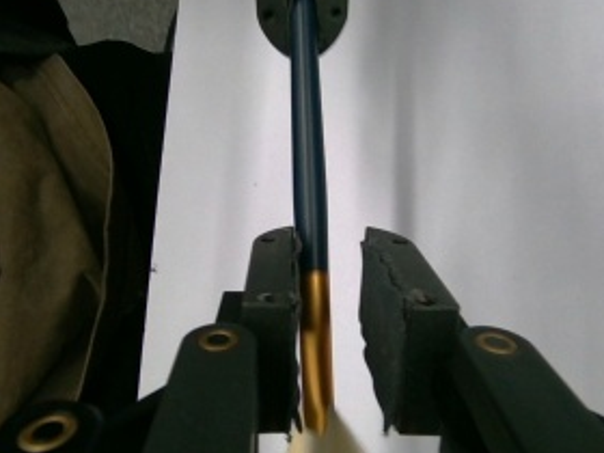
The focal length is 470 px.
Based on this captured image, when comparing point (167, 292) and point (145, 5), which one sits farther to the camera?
point (145, 5)

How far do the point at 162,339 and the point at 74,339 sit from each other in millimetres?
128

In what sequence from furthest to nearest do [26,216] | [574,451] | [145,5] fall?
[145,5]
[26,216]
[574,451]

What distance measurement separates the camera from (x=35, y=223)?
0.905 ft

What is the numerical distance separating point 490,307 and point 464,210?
0.041 metres

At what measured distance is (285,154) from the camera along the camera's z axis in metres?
0.212

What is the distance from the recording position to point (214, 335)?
0.064 m

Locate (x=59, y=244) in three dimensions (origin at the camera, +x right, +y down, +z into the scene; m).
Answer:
(-0.148, 0.011, 0.279)

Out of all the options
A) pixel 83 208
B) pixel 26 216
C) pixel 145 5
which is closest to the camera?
pixel 26 216

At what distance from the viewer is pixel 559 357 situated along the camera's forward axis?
0.597ft

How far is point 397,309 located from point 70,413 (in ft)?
0.160

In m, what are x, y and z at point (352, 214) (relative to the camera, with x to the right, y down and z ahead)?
(0.022, -0.005, 0.203)

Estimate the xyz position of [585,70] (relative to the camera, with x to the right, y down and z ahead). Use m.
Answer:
(0.124, -0.068, 0.210)

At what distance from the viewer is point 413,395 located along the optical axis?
0.077 metres

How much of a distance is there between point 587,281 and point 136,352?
251 millimetres

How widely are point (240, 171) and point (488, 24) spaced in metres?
0.133

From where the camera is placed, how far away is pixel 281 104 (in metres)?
0.219

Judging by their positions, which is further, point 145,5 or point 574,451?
point 145,5

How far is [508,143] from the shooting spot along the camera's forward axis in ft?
0.672

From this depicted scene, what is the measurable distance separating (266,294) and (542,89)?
0.190 meters

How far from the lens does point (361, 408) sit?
183mm

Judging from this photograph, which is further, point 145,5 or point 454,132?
point 145,5

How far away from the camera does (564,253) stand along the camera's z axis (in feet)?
0.628
